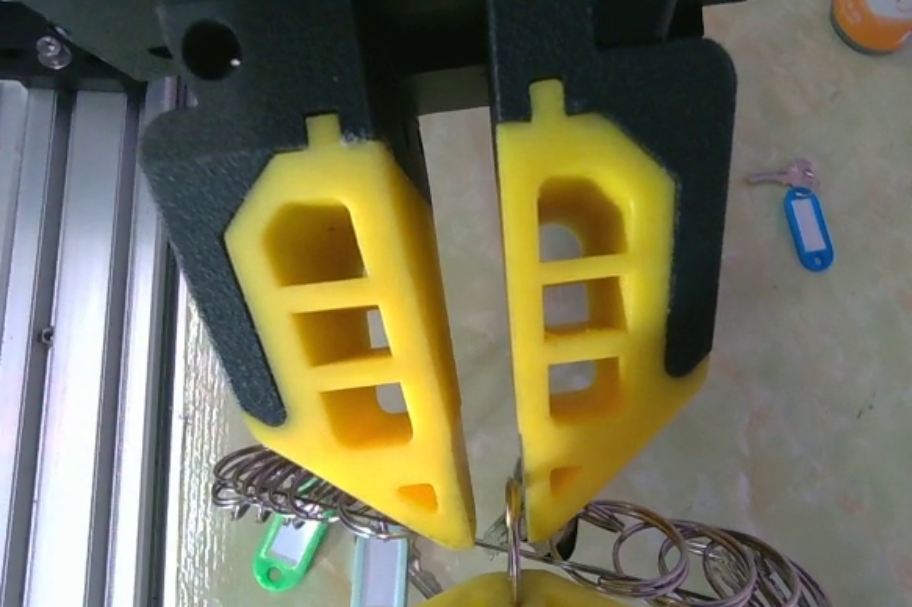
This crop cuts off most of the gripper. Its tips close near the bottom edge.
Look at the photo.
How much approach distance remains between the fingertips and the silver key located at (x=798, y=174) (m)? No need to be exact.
0.29 m

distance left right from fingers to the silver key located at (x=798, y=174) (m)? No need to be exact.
0.16 m right

